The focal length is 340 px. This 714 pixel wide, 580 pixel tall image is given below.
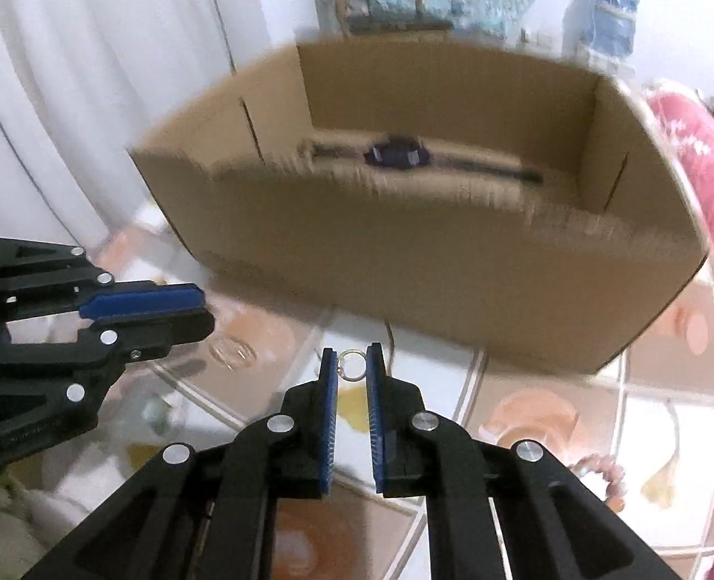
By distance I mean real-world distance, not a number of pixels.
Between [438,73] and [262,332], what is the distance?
0.857 feet

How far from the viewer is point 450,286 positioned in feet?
0.48

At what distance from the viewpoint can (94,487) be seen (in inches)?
5.68

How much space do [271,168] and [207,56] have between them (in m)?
1.60

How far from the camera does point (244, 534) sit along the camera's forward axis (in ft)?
0.15

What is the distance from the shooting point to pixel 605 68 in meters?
0.98

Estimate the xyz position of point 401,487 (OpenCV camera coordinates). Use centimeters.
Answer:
(1.0, 4.6, 6.8)

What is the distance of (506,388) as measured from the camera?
0.17 metres

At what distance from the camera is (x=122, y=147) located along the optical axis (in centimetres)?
96.5

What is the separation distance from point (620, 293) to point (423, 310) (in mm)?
97

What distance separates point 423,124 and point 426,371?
241 millimetres

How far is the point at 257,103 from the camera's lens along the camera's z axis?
0.844 feet

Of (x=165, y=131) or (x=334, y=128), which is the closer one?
(x=165, y=131)

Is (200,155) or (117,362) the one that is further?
(200,155)

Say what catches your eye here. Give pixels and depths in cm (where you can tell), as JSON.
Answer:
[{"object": "open cardboard box", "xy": [436, 286], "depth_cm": 15.1}, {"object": "blurred metal charm", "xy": [231, 352], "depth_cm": 20.1}, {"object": "small gold ring", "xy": [351, 365]}, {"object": "ginkgo-print tablecloth", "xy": [656, 407]}, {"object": "pink bead bracelet", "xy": [601, 469]}]

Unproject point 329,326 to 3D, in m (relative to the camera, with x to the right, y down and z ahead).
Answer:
(-0.017, 0.022, 0.206)

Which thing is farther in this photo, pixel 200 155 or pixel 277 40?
pixel 277 40

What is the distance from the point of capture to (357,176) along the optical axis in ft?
0.38
